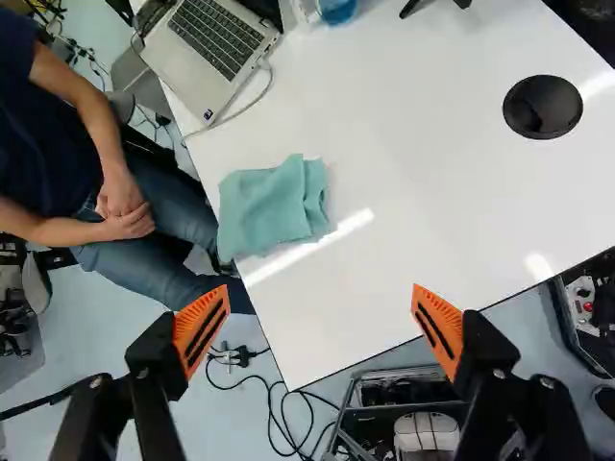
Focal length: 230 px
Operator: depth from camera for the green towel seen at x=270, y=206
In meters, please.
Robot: 0.345 meters
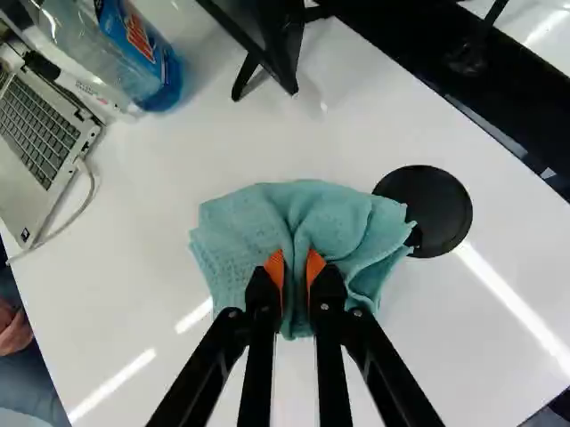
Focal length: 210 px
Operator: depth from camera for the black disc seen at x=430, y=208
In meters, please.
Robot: 0.197 meters
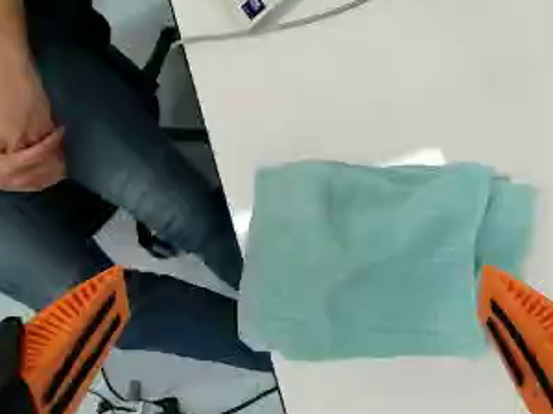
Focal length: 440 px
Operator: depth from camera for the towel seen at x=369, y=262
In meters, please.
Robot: 0.290 meters
